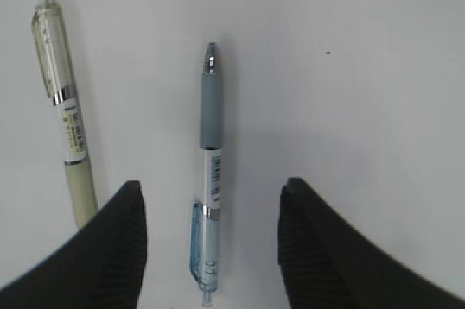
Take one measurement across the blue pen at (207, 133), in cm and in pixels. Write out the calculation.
Actual span ≈ 14.8 cm
Edges: (202, 298), (211, 42)
Apparent span = √((211 - 202)² + (298 - 42)²) = 256 px
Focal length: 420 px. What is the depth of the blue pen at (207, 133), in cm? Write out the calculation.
Distance from the camera = focal length × actual span / apparent span = 420 × 14.8 / 256 = 24.3 cm
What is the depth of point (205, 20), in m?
0.220
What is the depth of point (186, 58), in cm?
22.5
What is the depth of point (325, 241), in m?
0.084
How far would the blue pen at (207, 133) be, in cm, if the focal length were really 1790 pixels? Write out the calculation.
Distance from the camera = focal length × actual span / apparent span = 1790 × 14.8 / 256 = 103.5 cm
